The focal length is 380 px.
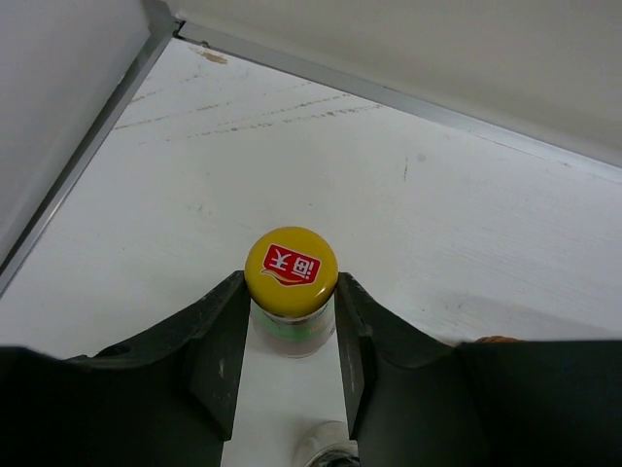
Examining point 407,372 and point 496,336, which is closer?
point 407,372

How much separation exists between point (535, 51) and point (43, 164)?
475 millimetres

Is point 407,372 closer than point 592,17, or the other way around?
point 407,372

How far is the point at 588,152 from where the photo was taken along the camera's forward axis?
14.96 inches

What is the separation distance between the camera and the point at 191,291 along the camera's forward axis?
33.3 cm

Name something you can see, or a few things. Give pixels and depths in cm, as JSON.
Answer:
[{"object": "metal strip", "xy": [87, 155], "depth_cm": 37.8}, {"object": "yellow-capped bottle", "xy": [290, 269], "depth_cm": 13.4}]

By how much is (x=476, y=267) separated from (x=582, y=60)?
0.616 feet

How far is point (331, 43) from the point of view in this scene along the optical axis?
39.5 cm

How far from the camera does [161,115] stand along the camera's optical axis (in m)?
0.392

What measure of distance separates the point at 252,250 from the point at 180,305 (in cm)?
21.6

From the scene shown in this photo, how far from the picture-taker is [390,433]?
0.063m

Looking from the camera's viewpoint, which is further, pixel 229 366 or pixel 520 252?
pixel 520 252

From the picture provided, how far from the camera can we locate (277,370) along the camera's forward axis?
0.312 m

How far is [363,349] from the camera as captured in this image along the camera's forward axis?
0.075m

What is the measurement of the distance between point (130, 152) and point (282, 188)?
0.519 ft

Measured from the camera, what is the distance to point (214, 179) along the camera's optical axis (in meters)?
0.367

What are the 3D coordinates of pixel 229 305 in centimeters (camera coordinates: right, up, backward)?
(-2.1, -1.9, -11.0)

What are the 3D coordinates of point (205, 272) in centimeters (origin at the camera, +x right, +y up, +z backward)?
(-8.8, -3.0, -33.8)
